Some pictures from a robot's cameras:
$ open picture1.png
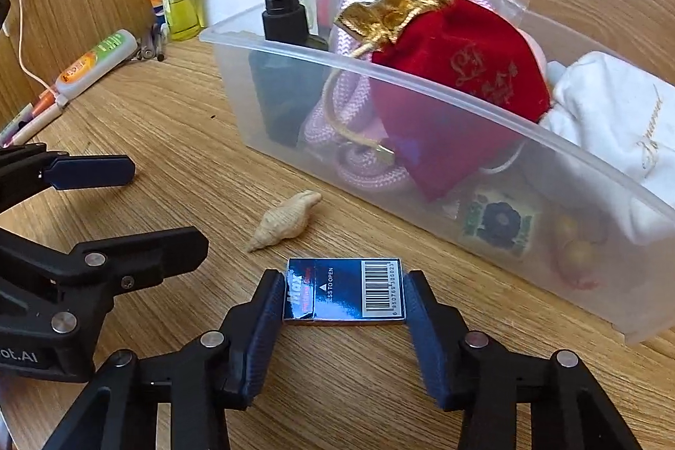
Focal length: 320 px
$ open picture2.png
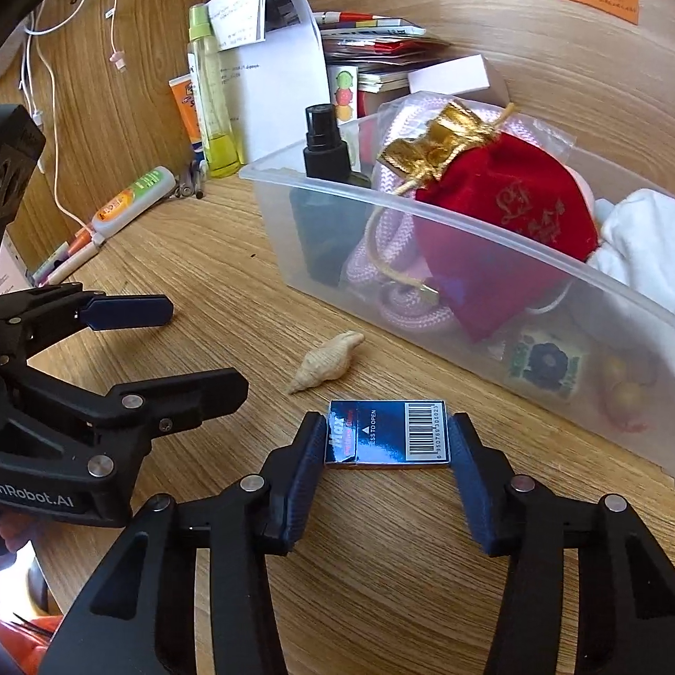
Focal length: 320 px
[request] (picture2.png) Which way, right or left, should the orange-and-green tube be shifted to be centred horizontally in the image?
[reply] right
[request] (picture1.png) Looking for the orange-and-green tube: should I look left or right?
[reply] left
